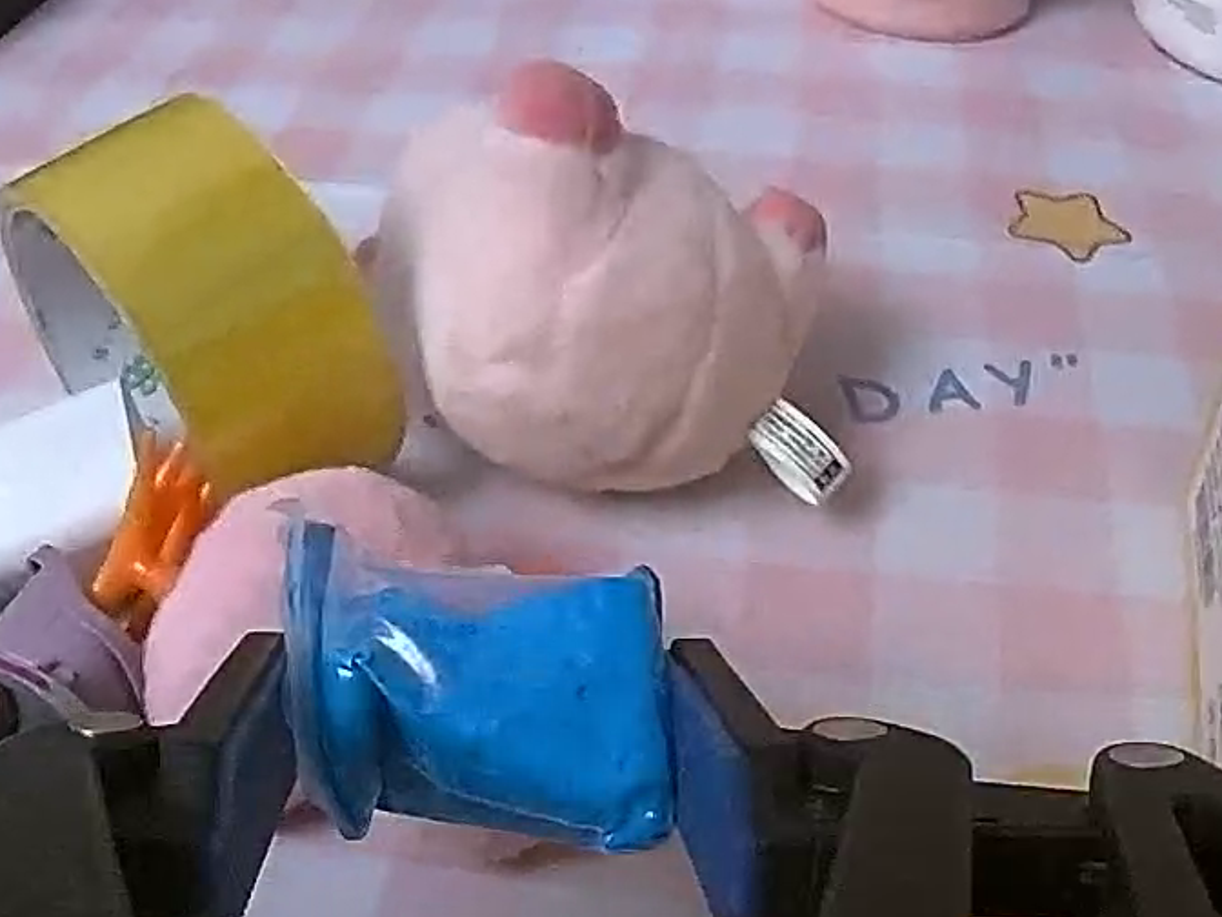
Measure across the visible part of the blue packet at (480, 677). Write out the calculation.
Physical span ≈ 2.6 cm
Endpoints: (472, 824), (487, 570)
Span in pixels = √((487 - 472)² + (824 - 570)²) = 254 px
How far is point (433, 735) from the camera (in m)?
0.125
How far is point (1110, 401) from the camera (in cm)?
29.2
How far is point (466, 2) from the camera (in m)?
0.480
